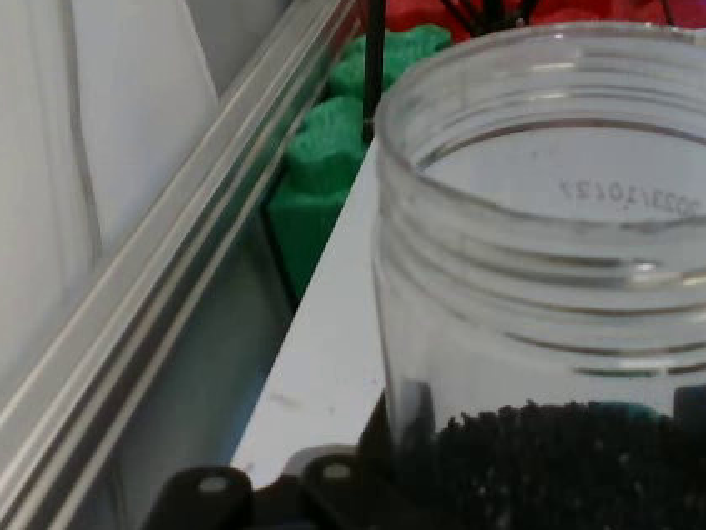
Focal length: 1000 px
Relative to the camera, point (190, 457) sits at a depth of 0.90 metres.
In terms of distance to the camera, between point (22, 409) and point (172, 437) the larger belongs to point (172, 437).
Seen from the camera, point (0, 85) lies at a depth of 0.68 metres.
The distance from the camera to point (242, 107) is 0.91 metres.
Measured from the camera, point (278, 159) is 0.90 metres away.
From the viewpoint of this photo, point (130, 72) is 0.83 metres away.
